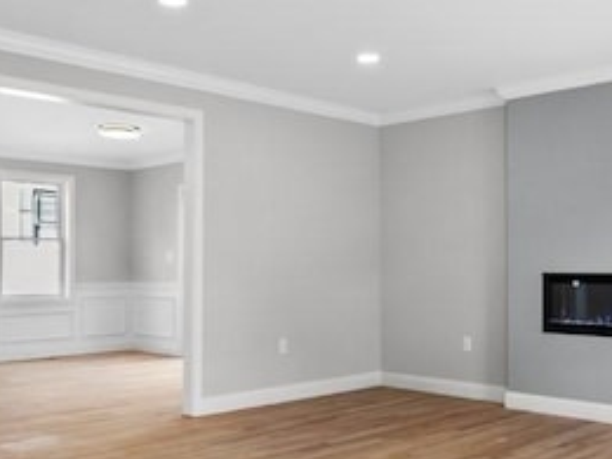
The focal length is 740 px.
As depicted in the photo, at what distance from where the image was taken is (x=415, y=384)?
6702mm

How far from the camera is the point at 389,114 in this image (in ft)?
22.8

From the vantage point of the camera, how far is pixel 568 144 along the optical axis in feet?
18.5

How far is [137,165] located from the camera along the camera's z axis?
10.3m

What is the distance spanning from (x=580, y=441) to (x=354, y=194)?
3078mm

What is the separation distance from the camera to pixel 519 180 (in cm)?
592

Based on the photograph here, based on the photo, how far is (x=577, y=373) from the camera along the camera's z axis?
5.49 metres

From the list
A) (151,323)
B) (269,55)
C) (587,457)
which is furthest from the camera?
(151,323)

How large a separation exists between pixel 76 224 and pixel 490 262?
234 inches

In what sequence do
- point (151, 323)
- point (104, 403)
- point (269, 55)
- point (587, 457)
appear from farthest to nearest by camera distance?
point (151, 323)
point (104, 403)
point (269, 55)
point (587, 457)

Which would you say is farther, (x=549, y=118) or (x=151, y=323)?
(x=151, y=323)

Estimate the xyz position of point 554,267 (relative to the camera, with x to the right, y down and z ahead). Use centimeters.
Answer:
(193, 30, 568)

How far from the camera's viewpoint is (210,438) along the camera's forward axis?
15.8 feet

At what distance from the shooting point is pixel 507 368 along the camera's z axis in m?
5.99

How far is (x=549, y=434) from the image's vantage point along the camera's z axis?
193 inches

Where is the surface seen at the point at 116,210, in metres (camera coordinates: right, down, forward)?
(-2.65, -0.25, 10.35)

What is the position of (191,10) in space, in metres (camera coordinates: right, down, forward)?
(-0.64, -1.22, 4.20)

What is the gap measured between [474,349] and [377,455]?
222 cm

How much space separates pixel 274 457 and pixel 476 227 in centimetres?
295

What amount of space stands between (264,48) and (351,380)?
324 cm

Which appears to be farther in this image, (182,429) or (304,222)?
(304,222)

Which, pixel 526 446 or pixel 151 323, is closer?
pixel 526 446

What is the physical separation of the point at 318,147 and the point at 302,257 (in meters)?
1.01
